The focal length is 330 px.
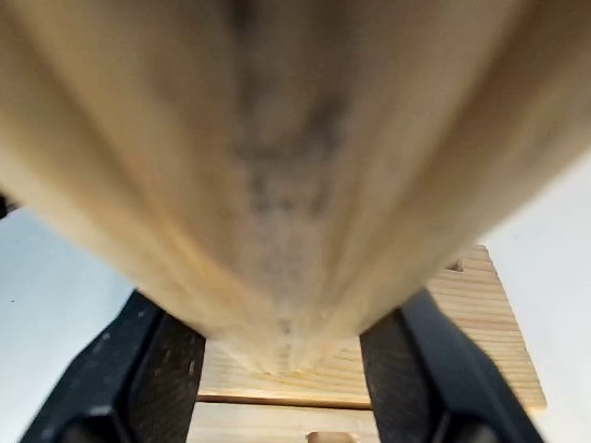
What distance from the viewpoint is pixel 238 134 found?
0.153 feet

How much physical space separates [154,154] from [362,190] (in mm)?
32

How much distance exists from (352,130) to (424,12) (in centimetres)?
1.5

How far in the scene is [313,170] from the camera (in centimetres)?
4.9

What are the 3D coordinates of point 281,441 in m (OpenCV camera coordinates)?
(-0.008, 0.121, 0.174)

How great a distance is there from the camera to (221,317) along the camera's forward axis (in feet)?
0.23

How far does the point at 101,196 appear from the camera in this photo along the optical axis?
0.05 m

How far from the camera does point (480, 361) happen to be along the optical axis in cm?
6.0

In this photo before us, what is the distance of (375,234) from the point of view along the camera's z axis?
0.188ft

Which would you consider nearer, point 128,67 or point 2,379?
point 128,67

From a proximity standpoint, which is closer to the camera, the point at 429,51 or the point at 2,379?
the point at 429,51

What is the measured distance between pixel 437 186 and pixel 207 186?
0.04m

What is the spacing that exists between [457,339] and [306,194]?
4.2cm

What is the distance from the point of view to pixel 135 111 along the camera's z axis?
0.05m

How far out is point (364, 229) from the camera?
0.06 m

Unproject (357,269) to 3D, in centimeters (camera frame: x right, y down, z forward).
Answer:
(1.2, 0.9, 6.2)
